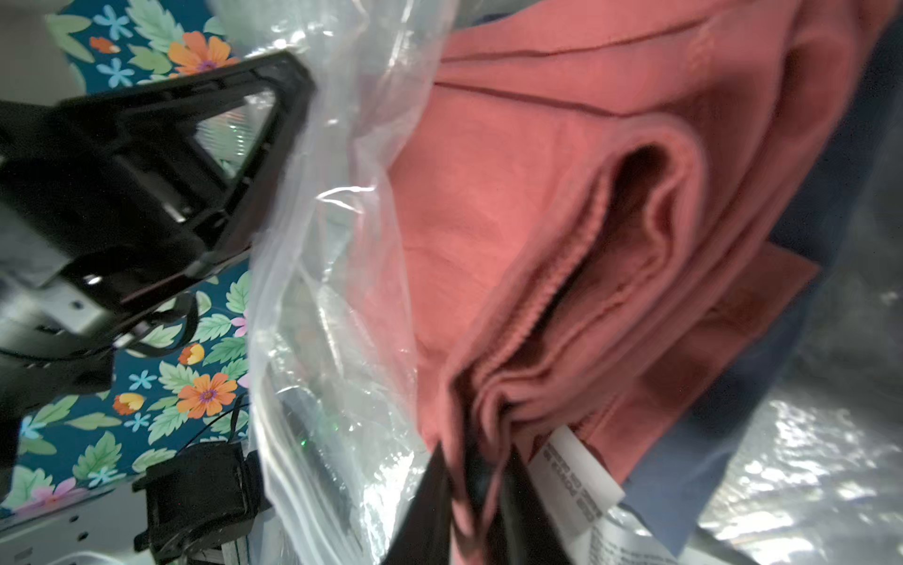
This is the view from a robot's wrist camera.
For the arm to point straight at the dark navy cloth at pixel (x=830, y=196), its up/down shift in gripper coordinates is 2.7 inches up.
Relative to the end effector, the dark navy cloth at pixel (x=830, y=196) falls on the right.
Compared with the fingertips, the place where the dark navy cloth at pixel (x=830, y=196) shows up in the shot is higher.
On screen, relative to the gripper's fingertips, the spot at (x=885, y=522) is lower.
